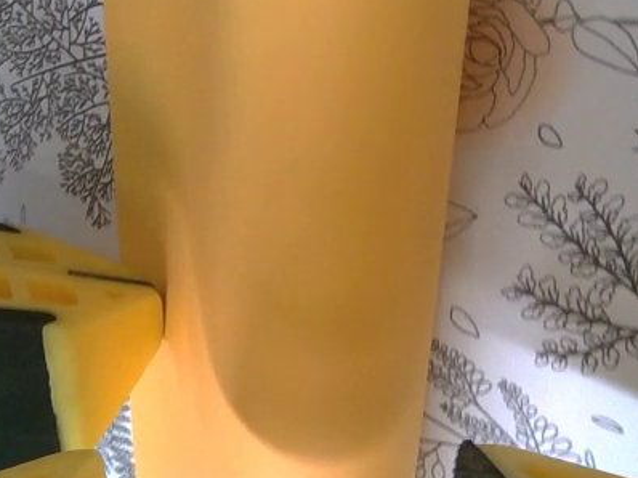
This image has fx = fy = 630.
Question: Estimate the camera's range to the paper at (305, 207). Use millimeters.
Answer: 100

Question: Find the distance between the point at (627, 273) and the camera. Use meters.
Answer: 0.106

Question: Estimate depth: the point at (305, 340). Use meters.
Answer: 0.106

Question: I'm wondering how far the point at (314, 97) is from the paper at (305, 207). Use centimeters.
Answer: 1.7

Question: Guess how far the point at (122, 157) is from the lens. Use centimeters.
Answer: 14.8

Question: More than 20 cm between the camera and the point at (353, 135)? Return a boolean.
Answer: false

